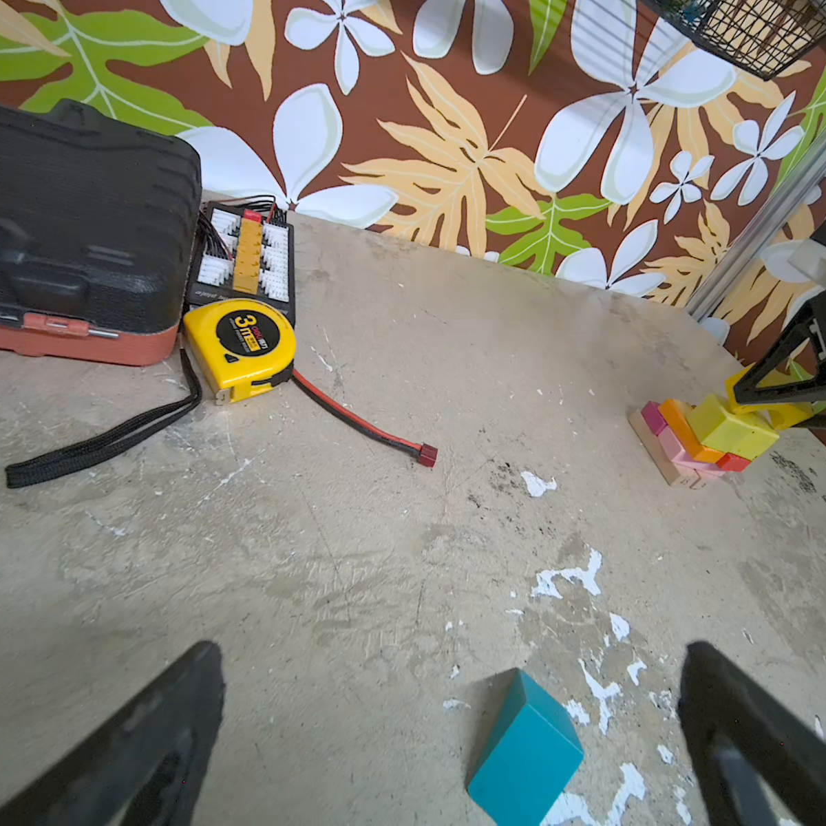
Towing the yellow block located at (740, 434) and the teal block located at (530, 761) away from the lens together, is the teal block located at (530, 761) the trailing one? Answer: Yes.
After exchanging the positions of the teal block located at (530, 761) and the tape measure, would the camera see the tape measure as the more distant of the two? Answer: No.
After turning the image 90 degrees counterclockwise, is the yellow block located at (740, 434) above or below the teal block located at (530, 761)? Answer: Above.
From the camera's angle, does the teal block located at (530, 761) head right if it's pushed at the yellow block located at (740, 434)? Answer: Yes.
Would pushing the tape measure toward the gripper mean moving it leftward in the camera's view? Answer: No.
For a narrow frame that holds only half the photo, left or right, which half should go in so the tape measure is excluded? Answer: Right.
